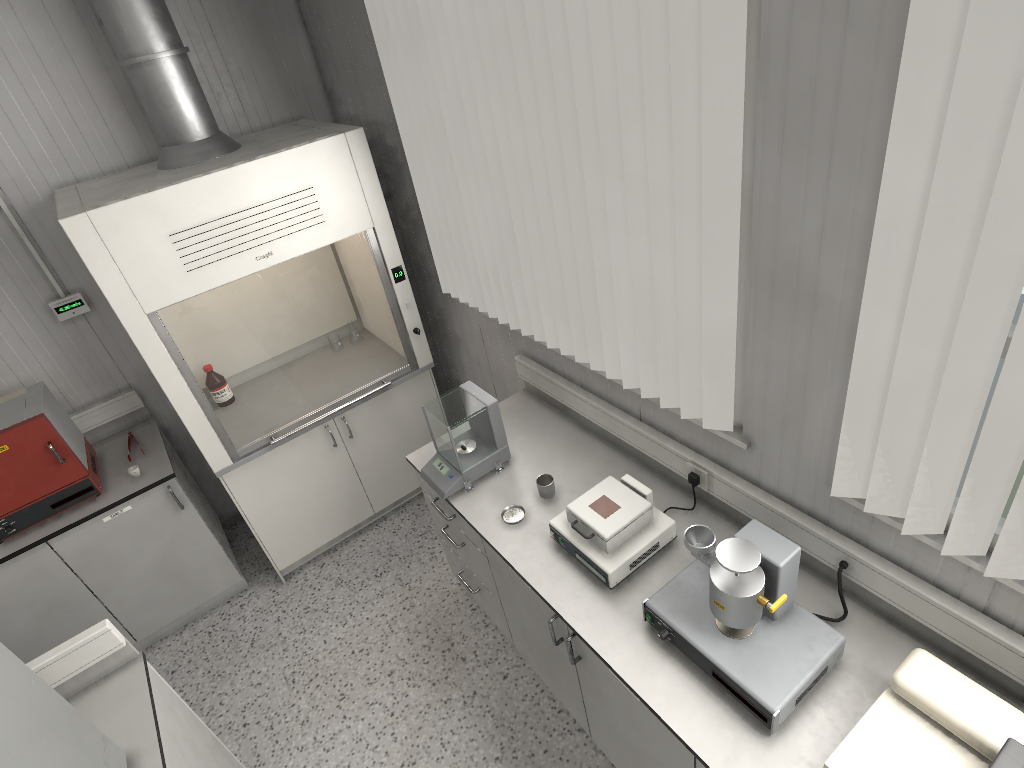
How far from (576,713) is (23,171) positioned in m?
3.25

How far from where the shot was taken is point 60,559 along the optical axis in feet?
8.77

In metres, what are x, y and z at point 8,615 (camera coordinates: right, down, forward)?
(-2.219, 1.020, 2.633)

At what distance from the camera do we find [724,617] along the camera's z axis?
59.19 inches

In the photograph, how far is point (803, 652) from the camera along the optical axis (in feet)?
4.92

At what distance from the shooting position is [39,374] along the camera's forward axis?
9.604 feet

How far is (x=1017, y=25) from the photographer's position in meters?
0.87

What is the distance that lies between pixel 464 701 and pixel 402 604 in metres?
0.64

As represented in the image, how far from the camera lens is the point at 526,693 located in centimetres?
256.2

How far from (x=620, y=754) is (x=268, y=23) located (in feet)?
11.61

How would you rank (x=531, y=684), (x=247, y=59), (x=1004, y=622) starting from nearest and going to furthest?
(x=1004, y=622), (x=531, y=684), (x=247, y=59)

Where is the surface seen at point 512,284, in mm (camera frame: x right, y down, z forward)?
(2, -396, 2375)

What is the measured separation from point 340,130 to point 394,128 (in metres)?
0.26

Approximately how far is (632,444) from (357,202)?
5.314 feet

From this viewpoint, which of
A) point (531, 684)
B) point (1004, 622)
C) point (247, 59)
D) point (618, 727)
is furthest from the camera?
point (247, 59)

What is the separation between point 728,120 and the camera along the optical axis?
4.327ft

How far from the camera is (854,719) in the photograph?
1.45 m

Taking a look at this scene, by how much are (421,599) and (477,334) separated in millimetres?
1388

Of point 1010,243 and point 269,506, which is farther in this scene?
point 269,506

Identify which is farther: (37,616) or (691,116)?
(37,616)

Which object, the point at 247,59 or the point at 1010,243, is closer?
the point at 1010,243

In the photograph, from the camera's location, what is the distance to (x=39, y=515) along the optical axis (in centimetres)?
263.9

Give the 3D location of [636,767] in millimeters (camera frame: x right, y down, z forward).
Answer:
(409, 1259, 1961)
